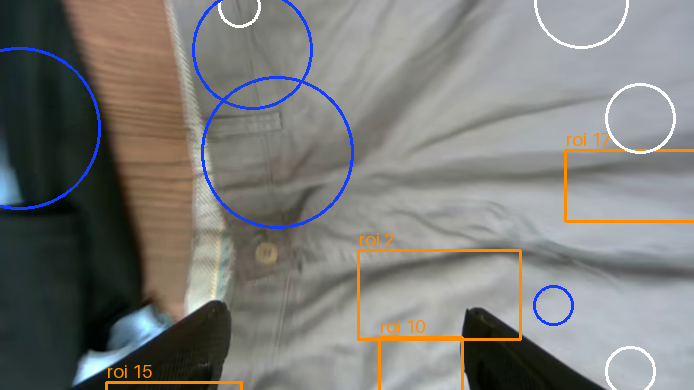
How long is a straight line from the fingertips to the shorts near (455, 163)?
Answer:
approximately 192 mm
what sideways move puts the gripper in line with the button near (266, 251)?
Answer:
left by 60 mm
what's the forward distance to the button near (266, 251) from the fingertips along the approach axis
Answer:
approximately 146 mm
